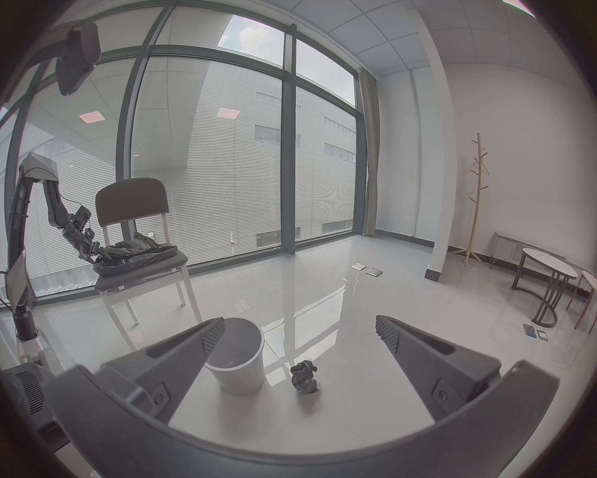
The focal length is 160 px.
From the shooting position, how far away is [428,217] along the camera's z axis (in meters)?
2.020

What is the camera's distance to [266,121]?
144.5 centimetres

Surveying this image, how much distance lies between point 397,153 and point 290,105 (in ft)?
5.967

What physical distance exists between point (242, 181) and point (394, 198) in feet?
7.581

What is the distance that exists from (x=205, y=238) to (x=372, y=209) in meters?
2.477

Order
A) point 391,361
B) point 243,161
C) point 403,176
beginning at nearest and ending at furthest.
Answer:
point 391,361, point 243,161, point 403,176

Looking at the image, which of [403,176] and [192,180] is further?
[403,176]

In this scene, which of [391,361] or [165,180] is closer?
[391,361]

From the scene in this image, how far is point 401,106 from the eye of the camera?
5.941ft

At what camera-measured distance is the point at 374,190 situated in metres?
2.476

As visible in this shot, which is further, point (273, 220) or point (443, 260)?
point (273, 220)

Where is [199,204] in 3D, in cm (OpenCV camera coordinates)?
(-87.0, -31.3, 127.7)

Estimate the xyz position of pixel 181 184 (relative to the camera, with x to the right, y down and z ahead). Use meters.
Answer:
(-0.985, -0.470, 1.134)

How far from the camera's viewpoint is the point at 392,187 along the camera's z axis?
2.351 m

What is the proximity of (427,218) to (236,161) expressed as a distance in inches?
105.22

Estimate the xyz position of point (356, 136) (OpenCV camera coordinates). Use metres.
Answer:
(0.980, -1.754, 2.338)

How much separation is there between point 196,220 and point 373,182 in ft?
8.397

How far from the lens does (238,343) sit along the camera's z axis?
0.566 metres

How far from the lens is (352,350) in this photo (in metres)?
0.628

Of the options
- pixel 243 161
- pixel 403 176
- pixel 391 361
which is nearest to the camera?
pixel 391 361

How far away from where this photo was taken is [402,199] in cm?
227.7

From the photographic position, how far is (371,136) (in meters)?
2.145

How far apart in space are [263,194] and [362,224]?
181.1 cm
